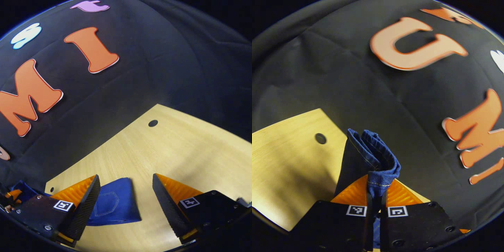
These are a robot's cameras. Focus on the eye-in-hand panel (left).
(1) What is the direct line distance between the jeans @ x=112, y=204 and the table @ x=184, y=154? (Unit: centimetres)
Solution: Around 32.3 centimetres, point to point.
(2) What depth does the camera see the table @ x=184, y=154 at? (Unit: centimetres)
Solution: I'd estimate 34.8 centimetres.
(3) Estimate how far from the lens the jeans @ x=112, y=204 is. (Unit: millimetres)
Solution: Close to 291 millimetres.
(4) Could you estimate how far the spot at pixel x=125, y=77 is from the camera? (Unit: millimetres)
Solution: Somewhere near 546 millimetres.
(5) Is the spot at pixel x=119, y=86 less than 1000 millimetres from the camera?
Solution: Yes.
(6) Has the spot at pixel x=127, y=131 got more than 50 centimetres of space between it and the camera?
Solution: Yes.
